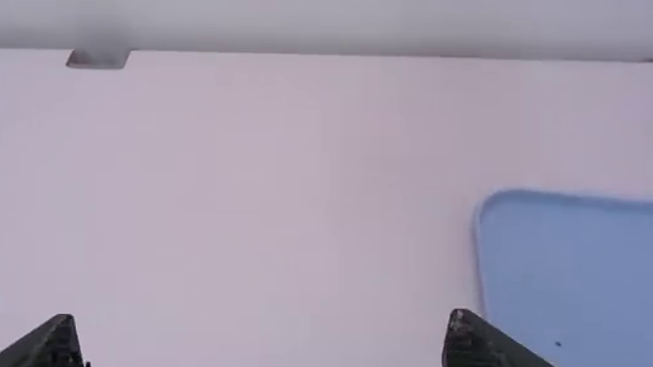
<question>How far does the TCP still need to travel forward to reach the level of the blue tray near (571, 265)?</question>
<answer>About 21.4 centimeters.</answer>
<question>Do we move right or left to line up with the blue tray?</question>
<answer>Looks like right.</answer>
